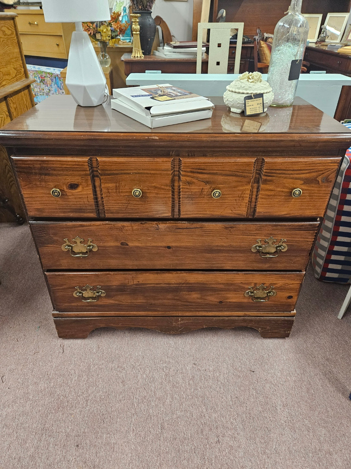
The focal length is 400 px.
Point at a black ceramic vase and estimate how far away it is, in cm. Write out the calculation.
Location: (146, 31)
Opposite edges: (144, 11), (148, 55)
Apparent span = sqrt((148 - 144)^2 + (55 - 11)^2) = 44 px
Physical span: about 28.0 cm
Distance = focal length * physical span / apparent span = 400 * 28.0 / 44 = 254.5 cm
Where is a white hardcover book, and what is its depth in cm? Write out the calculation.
Location: (159, 118)
Opposite edges: (112, 108), (210, 117)
Apparent span = sqrt((210 - 112)^2 + (117 - 108)^2) = 98 px
Physical span: about 28.7 cm
Distance = focal length * physical span / apparent span = 400 * 28.7 / 98 = 117.1 cm
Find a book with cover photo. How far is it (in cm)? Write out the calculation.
Location: (161, 100)
Opposite edges: (113, 96), (212, 104)
Apparent span = sqrt((212 - 113)^2 + (104 - 96)^2) = 99 px
Physical span: about 29.5 cm
Distance = focal length * physical span / apparent span = 400 * 29.5 / 99 = 119.2 cm
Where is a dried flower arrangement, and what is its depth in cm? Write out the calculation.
Location: (106, 29)
Opposite edges: (84, 30), (128, 25)
Apparent span = sqrt((128 - 84)^2 + (30 - 25)^2) = 44 px
Physical span: about 27.6 cm
Distance = focal length * physical span / apparent span = 400 * 27.6 / 44 = 250.9 cm
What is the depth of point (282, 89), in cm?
127.8
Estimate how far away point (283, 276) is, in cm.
130.6
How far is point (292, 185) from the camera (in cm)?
113.8
